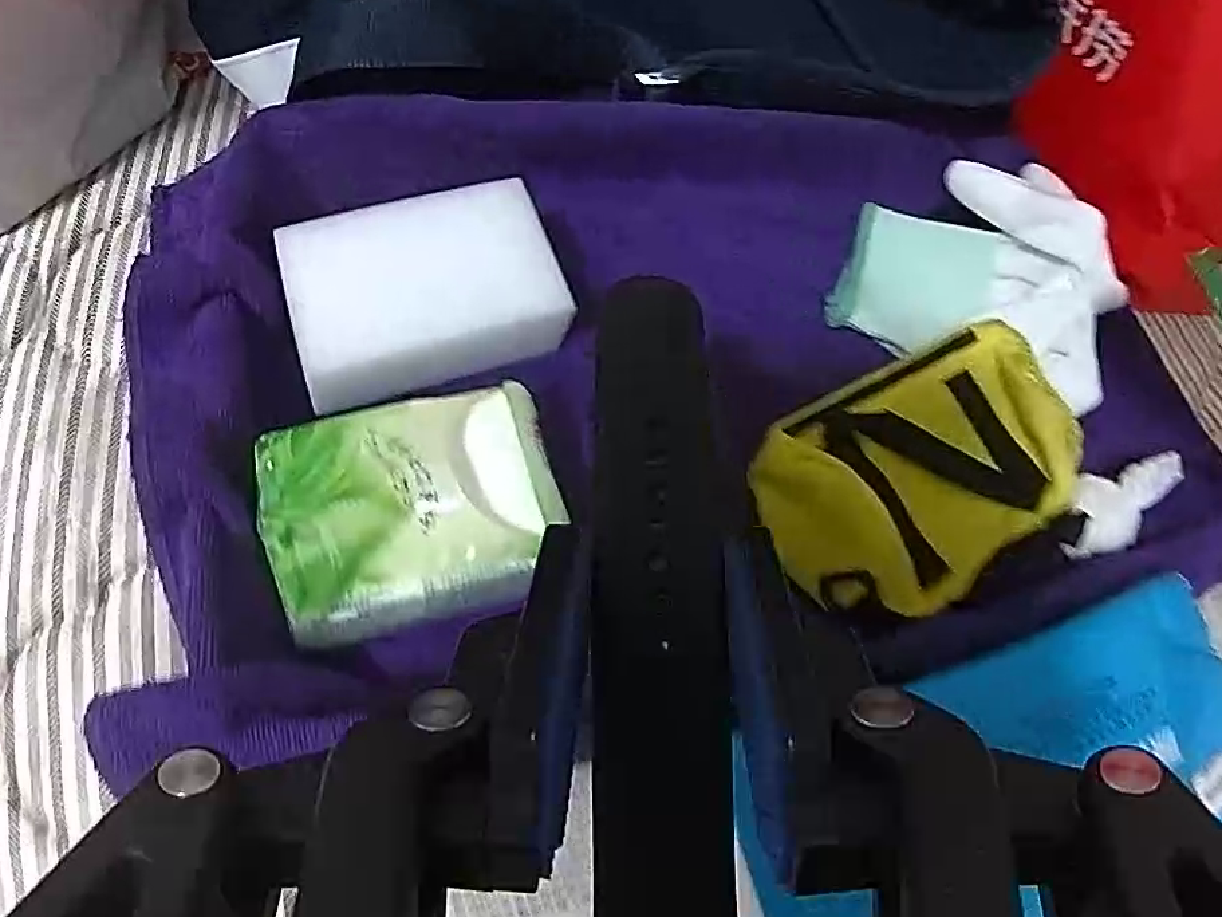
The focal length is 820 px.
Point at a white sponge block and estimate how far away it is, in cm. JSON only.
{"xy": [428, 290], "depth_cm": 22.7}
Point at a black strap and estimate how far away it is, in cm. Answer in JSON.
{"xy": [653, 483], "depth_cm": 12.9}
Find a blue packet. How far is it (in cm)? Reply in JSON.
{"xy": [1110, 683], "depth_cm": 16.8}
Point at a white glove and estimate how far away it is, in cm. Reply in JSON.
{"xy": [1055, 254], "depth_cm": 27.7}
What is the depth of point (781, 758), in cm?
7.4
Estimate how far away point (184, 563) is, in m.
0.164
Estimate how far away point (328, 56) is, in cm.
24.6
